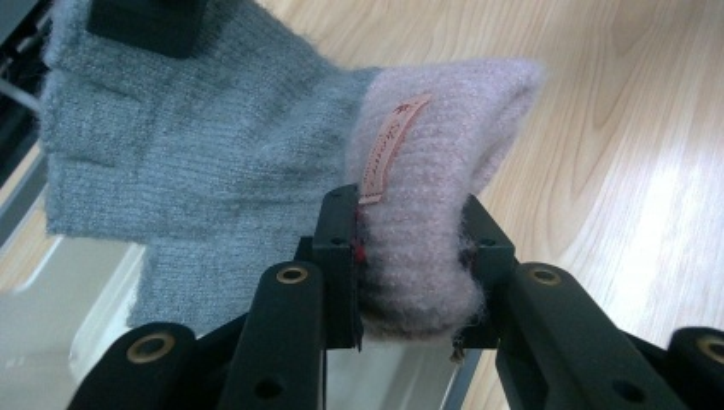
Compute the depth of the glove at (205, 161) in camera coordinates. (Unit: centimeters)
11.8 cm

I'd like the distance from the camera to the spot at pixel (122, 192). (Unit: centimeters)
10.9 cm

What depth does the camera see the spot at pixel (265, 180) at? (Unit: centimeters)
12.3 cm

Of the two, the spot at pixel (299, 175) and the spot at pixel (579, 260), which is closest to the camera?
the spot at pixel (299, 175)

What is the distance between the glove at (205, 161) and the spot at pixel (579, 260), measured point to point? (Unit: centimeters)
19.9 cm

